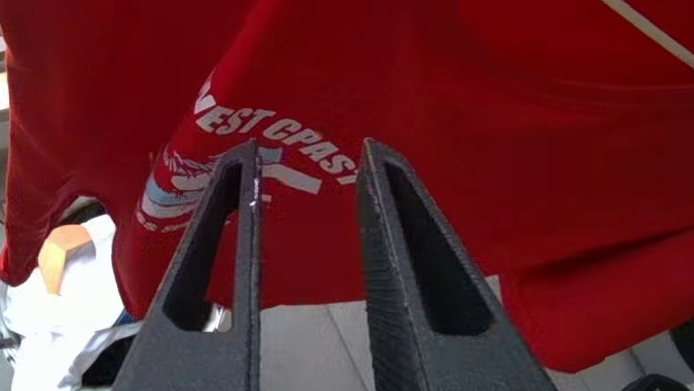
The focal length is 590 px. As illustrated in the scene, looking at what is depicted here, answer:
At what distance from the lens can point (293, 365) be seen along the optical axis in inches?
52.12

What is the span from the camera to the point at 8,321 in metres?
0.860

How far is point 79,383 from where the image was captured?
878 mm

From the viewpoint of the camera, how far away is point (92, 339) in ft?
2.868

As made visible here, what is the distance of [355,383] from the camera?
136.5cm
